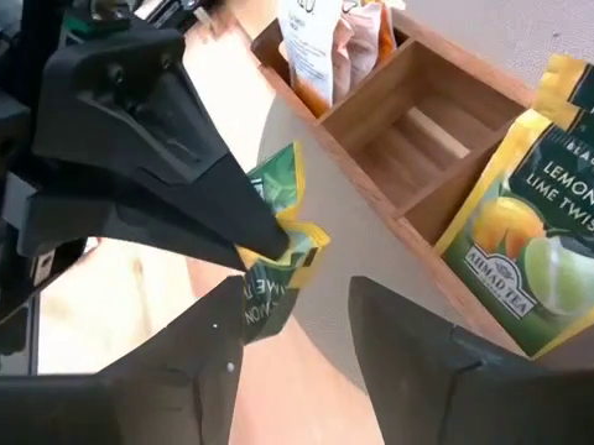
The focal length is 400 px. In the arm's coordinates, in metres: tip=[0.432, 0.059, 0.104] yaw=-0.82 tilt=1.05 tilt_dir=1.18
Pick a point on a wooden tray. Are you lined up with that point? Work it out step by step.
Wooden tray: pixel (410, 135)
Going straight down, the gripper lands at: (426, 366)
Error right in the image: about 0.021 m (measured in the arm's xy plane; from this camera angle, the point appears left of the landing spot)
Error up in the image: about 0.125 m
Image right, in the arm's axes = (cos(yaw), sin(yaw)) = (cos(-0.82), sin(-0.82)) = (0.682, -0.731)
Image up, in the arm's axes = (-sin(yaw), cos(yaw)) = (0.731, 0.682)
Move = error right * image right + error up * image up = 0.021 * (0.682, -0.731) + 0.125 * (0.731, 0.682) = (0.106, 0.070) m
Target = tip + move = (0.432, 0.059) + (0.106, 0.070) = (0.538, 0.129) m
Length of the move = sqrt(0.106^2 + 0.070^2) = 0.127 m
Lined up (within 0.02 m)? 0.127 >= 0.02, so no
